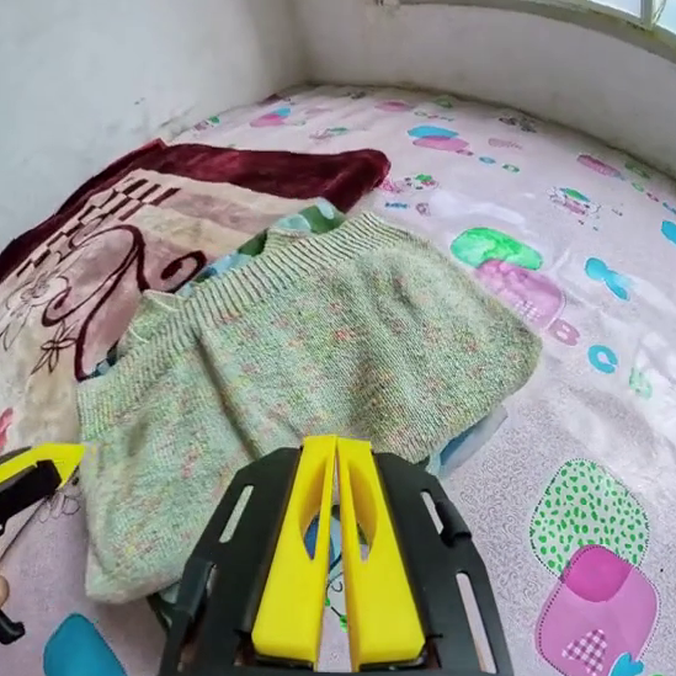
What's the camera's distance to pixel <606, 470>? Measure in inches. 11.3
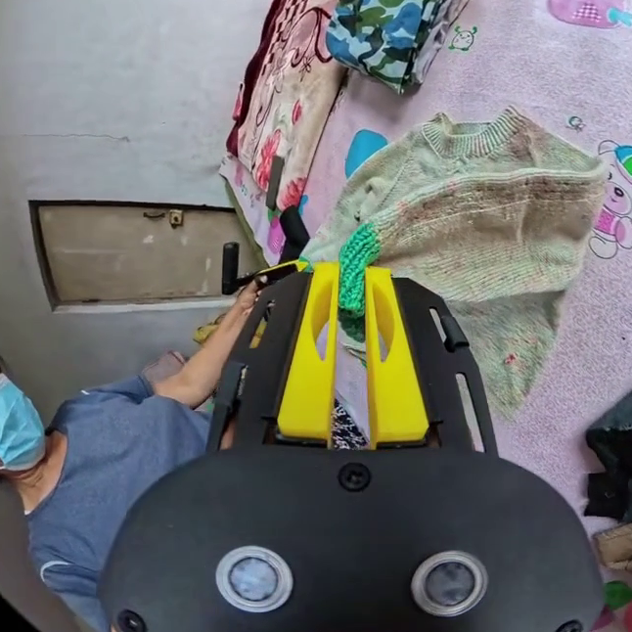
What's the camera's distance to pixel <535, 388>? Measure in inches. 14.3
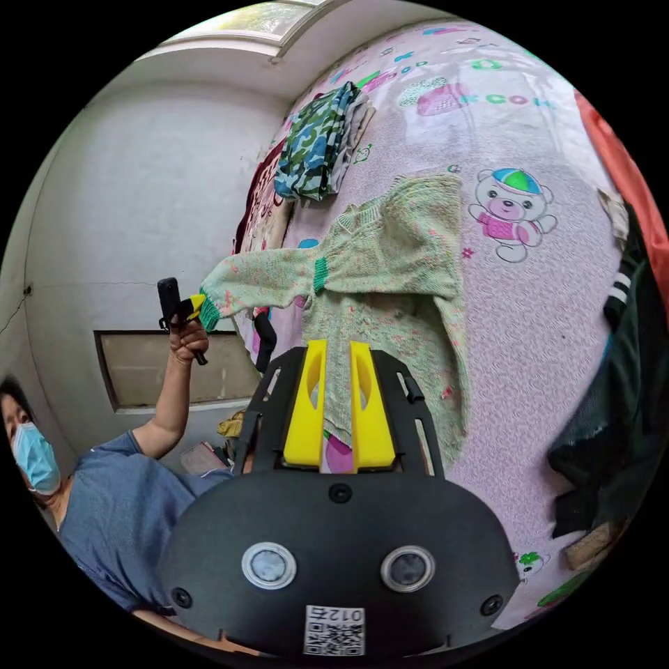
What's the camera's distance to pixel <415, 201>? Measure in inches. 9.2
